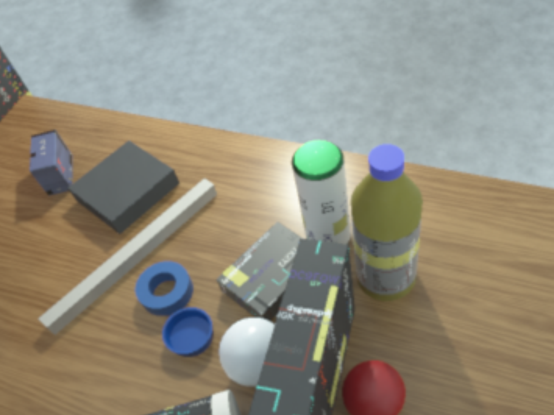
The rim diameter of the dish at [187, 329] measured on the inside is 49 mm.
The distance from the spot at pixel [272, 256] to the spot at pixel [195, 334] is 118 mm.
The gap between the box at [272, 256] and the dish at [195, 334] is 32 mm.
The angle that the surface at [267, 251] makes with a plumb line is 90°.
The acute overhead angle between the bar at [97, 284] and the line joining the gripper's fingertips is 50°.
